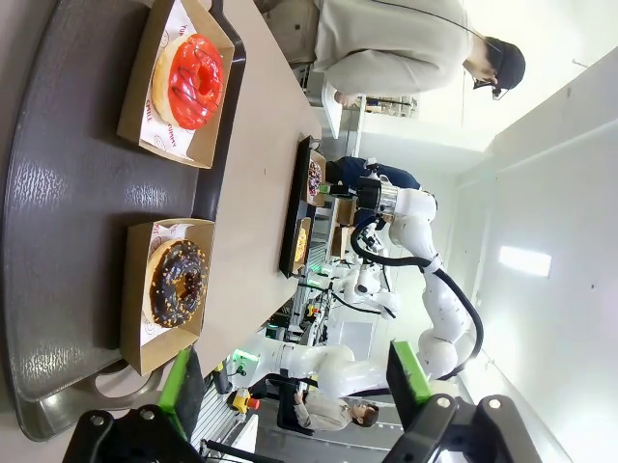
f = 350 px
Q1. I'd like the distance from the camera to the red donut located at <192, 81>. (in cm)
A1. 28.0 cm.

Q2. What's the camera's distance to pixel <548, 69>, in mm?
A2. 2338 mm.

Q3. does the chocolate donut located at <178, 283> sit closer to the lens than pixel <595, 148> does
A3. Yes.

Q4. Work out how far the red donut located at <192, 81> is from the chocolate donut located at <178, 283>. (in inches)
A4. 7.7 in.

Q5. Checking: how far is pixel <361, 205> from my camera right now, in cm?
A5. 99.6 cm.

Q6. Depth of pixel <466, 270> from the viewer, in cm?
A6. 412.5 cm.

